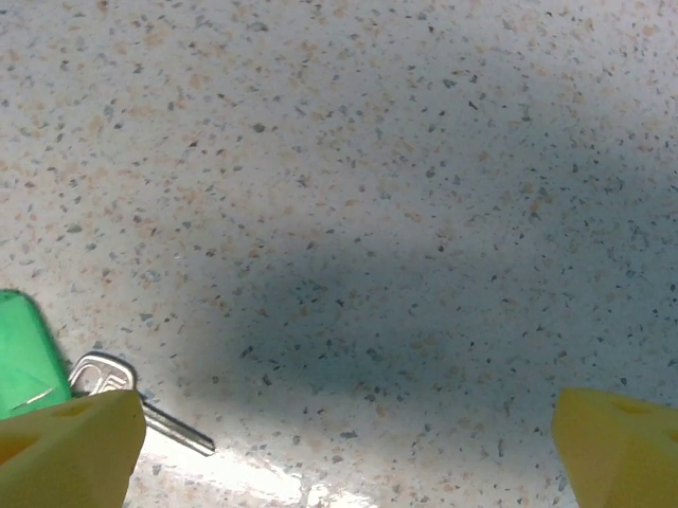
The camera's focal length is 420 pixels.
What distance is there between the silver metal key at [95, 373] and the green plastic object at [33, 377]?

About 0.7 inches

